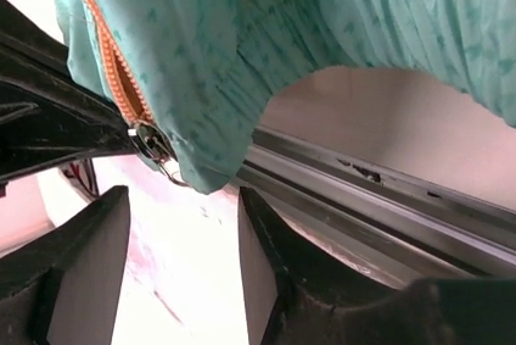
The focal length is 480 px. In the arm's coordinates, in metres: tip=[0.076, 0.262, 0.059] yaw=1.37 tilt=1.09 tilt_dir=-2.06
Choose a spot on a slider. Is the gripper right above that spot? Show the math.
Slider: at (151, 142)
Going straight down, the gripper lands at: (293, 160)
Gap right in the image ≈ 0.002 m
Gap up in the image ≈ 0.027 m
Image right, in the arm's axes = (cos(yaw), sin(yaw)) = (cos(1.37), sin(1.37)) = (0.199, 0.980)
Image up, in the arm's axes = (-sin(yaw), cos(yaw)) = (-0.980, 0.199)
Move = gap right · image right + gap up · image up = 0.002 · (0.199, 0.980) + 0.027 · (-0.980, 0.199) = (-0.026, 0.007) m
Goal = tip + move = (0.076, 0.262) + (-0.026, 0.007) = (0.050, 0.269) m
Length of the move = √((-0.026)² + 0.007²) = 0.027 m
Lined up (within 0.02 m)? 0.027 ≥ 0.02, so no
